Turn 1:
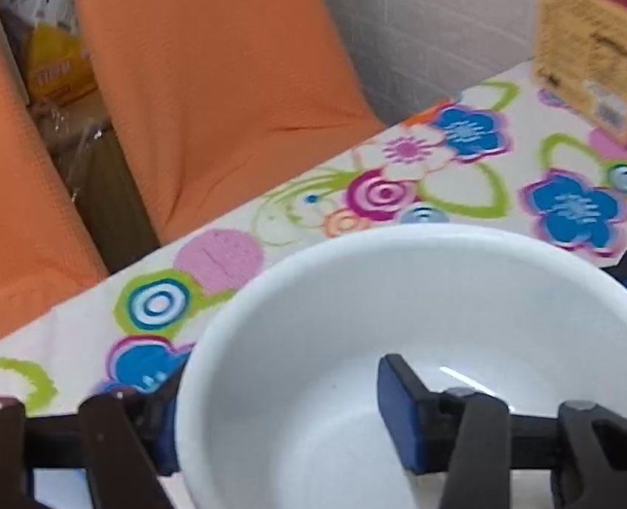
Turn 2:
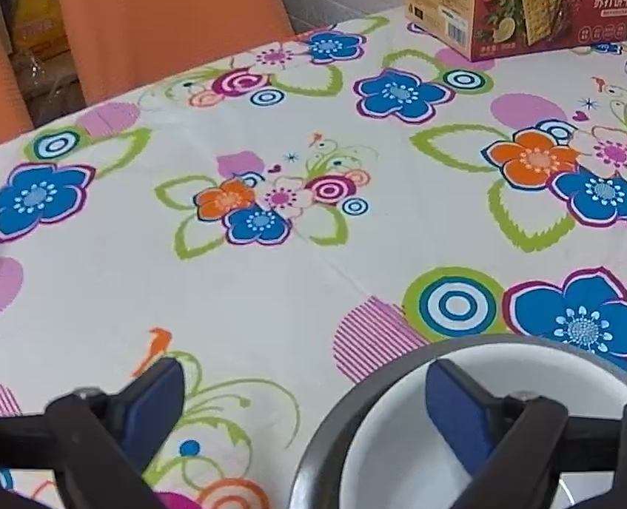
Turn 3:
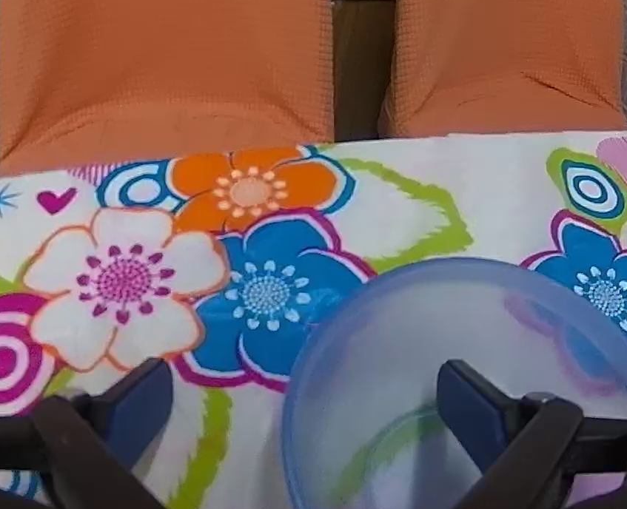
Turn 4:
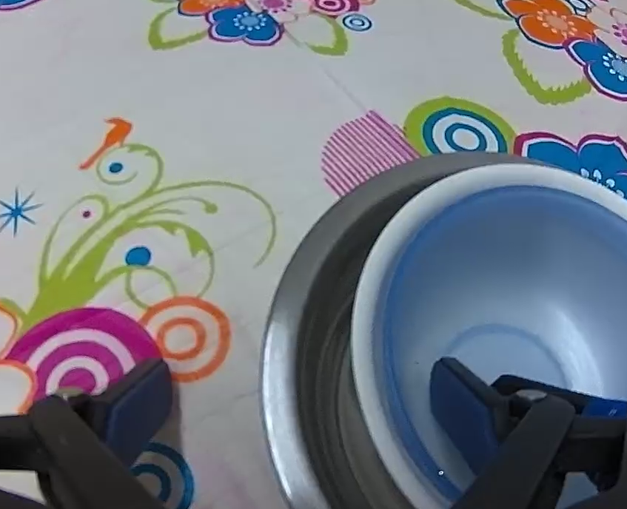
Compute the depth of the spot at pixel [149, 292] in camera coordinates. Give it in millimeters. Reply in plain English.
The spot at pixel [149, 292] sits 170 millimeters from the camera.
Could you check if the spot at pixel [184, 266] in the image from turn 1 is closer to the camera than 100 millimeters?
no
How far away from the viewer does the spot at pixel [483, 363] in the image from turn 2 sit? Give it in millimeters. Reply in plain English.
Relative to the camera, the spot at pixel [483, 363] in the image from turn 2 sits at a depth of 169 millimeters.
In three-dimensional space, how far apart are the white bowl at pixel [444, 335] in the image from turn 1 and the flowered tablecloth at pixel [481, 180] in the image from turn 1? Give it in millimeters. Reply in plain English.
Between the white bowl at pixel [444, 335] in the image from turn 1 and the flowered tablecloth at pixel [481, 180] in the image from turn 1, the distance is 239 millimeters.
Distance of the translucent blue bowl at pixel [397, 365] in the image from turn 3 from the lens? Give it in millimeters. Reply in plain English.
Relative to the camera, the translucent blue bowl at pixel [397, 365] in the image from turn 3 sits at a depth of 138 millimeters.
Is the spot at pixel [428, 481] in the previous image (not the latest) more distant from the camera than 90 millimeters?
yes
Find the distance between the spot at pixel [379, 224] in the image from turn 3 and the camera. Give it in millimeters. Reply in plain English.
As far as I can tell, the spot at pixel [379, 224] in the image from turn 3 is 201 millimeters from the camera.
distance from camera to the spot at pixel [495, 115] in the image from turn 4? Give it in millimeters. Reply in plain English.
The range from the camera to the spot at pixel [495, 115] in the image from turn 4 is 235 millimeters.
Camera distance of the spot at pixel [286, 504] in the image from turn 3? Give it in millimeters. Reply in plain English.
In camera coordinates, the spot at pixel [286, 504] in the image from turn 3 has a depth of 135 millimeters.
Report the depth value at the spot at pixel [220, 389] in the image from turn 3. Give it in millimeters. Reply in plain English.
Relative to the camera, the spot at pixel [220, 389] in the image from turn 3 sits at a depth of 155 millimeters.
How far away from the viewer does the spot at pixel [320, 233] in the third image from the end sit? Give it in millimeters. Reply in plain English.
The spot at pixel [320, 233] in the third image from the end sits 300 millimeters from the camera.
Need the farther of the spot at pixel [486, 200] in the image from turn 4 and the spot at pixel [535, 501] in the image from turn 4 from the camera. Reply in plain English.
Of the spot at pixel [486, 200] in the image from turn 4 and the spot at pixel [535, 501] in the image from turn 4, the one with the larger depth is the spot at pixel [486, 200] in the image from turn 4.
